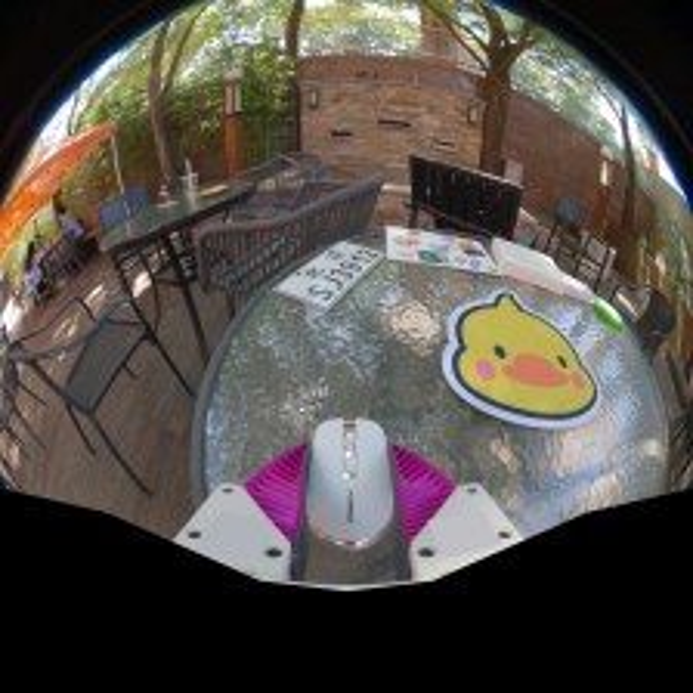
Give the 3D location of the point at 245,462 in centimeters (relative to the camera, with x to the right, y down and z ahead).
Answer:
(-7.9, 9.2, 18.8)

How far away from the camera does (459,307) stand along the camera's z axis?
1.088 ft

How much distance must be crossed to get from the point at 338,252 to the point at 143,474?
1.121 meters

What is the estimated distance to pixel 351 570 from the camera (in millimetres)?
133

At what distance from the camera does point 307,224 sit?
2.018ft

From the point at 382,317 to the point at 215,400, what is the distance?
203 mm

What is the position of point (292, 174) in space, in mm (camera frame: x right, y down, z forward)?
(-468, -1462, 1949)

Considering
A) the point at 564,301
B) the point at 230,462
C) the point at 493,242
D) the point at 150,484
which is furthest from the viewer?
the point at 150,484

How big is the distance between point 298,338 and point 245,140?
3.542 m

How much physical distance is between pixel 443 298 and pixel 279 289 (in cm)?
22.1

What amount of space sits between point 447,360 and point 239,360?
21.3 centimetres

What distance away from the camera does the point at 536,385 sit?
24.3 cm

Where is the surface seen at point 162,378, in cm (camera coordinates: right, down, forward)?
(-92.2, 16.7, 111.4)

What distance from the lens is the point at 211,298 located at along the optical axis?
157.6 cm

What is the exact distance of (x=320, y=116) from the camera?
268.3 centimetres

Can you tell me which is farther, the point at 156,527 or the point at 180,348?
the point at 180,348

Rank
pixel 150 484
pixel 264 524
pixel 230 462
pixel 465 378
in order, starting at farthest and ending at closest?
pixel 150 484, pixel 465 378, pixel 230 462, pixel 264 524

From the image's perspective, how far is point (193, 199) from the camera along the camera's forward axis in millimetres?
858

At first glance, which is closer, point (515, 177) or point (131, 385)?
point (131, 385)

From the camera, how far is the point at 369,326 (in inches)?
11.87

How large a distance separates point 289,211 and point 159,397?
3.482ft

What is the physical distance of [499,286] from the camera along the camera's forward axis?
1.255ft

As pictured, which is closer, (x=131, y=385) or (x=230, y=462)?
(x=230, y=462)
